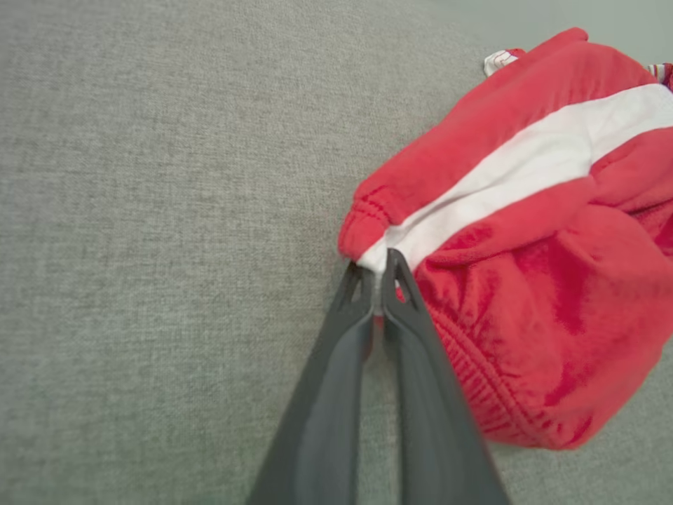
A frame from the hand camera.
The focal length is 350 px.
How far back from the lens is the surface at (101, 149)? 0.13 metres
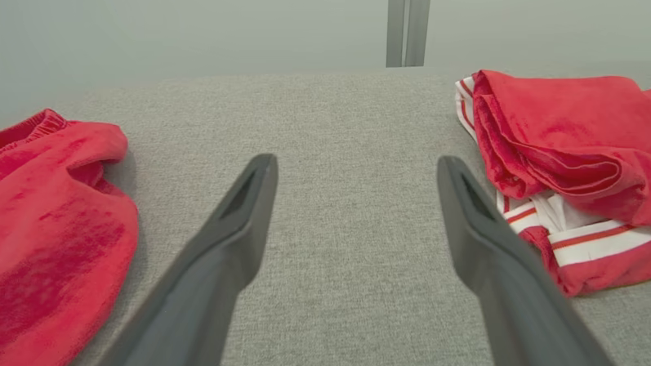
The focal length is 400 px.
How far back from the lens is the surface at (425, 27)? 0.74 metres
